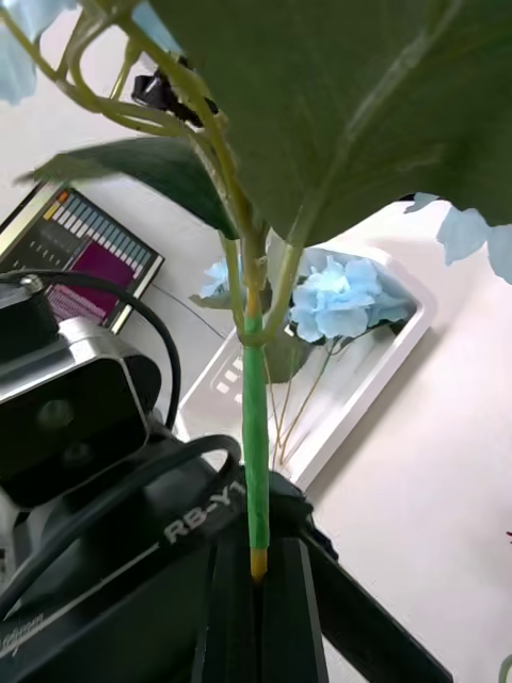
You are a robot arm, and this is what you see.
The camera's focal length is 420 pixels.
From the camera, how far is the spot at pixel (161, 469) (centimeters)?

It's 13.7cm away.

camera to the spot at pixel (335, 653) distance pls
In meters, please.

0.393m or so.

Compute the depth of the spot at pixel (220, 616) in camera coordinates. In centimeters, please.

8.1cm from the camera.

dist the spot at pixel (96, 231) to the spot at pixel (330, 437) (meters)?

1.815m or so.

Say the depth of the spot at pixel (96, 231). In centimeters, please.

Close to 198.6cm.

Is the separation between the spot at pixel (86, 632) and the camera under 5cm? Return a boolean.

False

